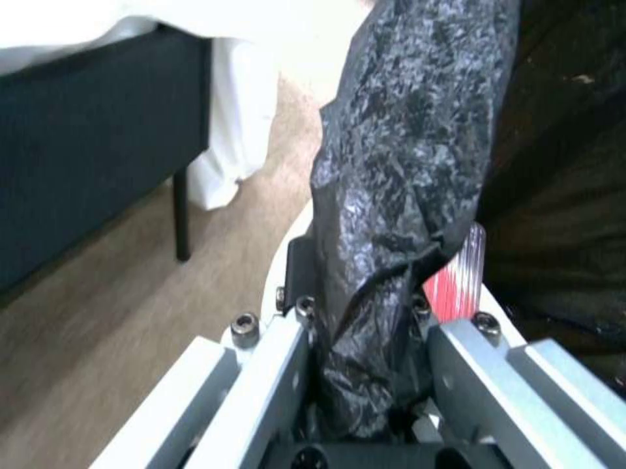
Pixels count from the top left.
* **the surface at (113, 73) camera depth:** 28.4cm
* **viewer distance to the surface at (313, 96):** 95.9cm
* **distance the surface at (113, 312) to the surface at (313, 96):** 68.8cm
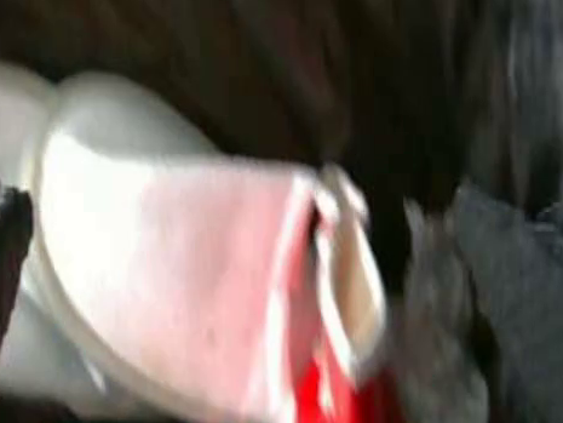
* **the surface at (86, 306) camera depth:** 25.4cm
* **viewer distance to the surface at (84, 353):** 26.1cm
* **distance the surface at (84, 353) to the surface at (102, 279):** 2.9cm
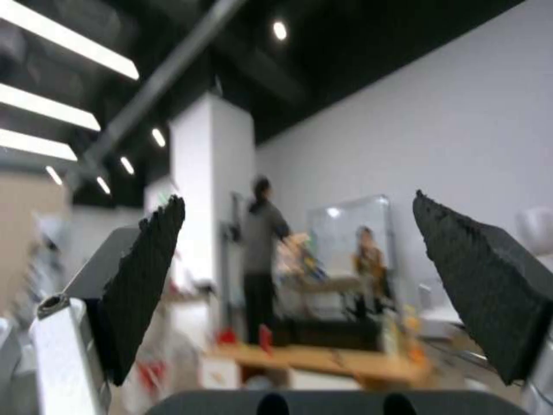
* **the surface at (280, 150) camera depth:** 594.0cm
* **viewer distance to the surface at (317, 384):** 155.5cm
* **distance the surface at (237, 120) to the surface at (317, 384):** 412.5cm
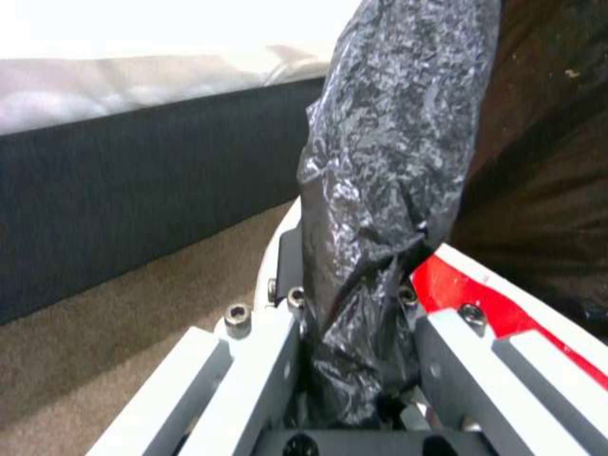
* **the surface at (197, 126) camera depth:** 29.4cm
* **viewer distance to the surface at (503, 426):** 6.1cm
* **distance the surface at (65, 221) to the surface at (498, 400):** 31.0cm
